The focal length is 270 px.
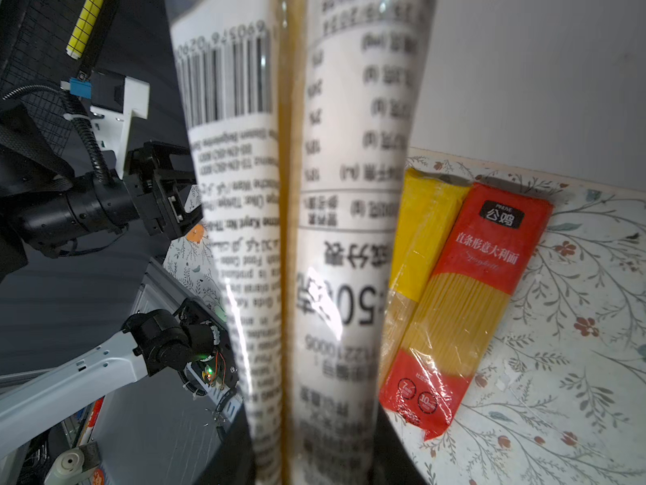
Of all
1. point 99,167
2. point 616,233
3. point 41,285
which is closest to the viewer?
point 99,167

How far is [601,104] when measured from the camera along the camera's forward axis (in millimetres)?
257

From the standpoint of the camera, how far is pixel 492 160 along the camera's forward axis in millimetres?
294

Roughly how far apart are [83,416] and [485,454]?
3.117ft

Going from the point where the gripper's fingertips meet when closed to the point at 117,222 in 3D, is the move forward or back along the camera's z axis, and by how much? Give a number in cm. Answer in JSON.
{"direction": "forward", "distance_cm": 19.1}

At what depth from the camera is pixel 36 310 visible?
1.770 ft

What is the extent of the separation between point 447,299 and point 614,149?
0.640 ft

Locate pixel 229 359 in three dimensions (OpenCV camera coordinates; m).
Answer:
(-0.176, 0.204, 0.506)

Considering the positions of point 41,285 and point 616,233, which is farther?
point 41,285

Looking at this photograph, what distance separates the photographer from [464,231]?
1.079ft

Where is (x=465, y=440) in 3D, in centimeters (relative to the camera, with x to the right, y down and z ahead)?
(16.3, 21.2, 32.2)

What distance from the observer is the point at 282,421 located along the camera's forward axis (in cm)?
6.2

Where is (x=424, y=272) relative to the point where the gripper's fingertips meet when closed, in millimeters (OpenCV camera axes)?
(132, -14, 253)

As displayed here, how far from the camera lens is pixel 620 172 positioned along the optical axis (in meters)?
0.24

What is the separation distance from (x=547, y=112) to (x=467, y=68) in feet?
0.33

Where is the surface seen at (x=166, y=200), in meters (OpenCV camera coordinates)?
(-0.155, -0.039, 0.262)

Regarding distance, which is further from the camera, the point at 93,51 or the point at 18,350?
the point at 18,350

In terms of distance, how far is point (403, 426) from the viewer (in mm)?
355

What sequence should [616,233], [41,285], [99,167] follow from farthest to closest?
[41,285] → [616,233] → [99,167]

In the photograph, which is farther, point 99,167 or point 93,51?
point 93,51

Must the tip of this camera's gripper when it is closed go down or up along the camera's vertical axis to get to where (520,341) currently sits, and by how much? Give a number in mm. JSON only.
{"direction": "down", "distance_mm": 54}

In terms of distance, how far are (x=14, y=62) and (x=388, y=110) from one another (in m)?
0.66

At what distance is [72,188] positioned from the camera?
26.3cm

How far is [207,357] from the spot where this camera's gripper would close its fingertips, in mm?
499

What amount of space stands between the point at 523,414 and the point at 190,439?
556 millimetres

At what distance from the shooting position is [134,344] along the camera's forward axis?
403mm

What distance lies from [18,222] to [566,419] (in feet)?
1.86
